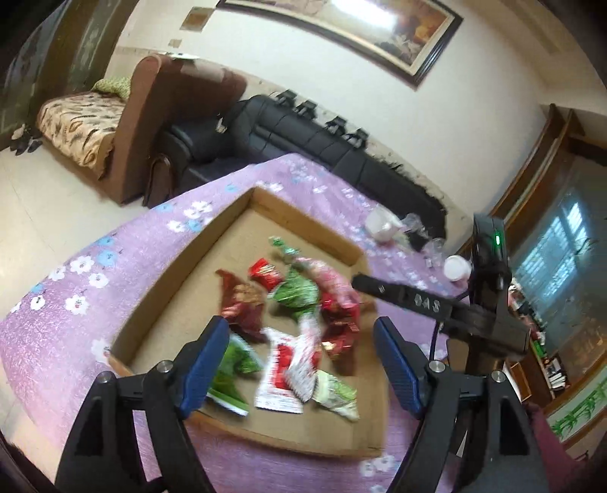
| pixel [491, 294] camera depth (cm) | 13.0 |
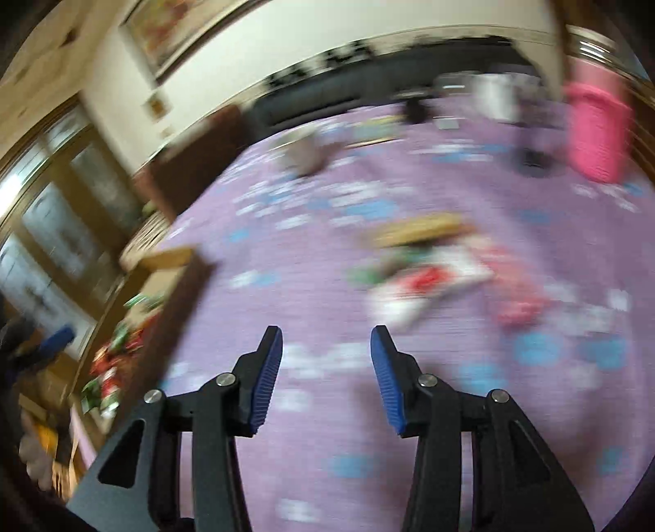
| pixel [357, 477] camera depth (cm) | 10.1 |
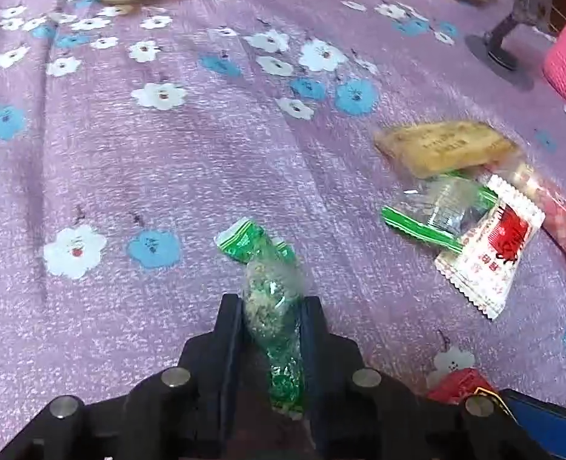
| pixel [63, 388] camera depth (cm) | 10.1 |
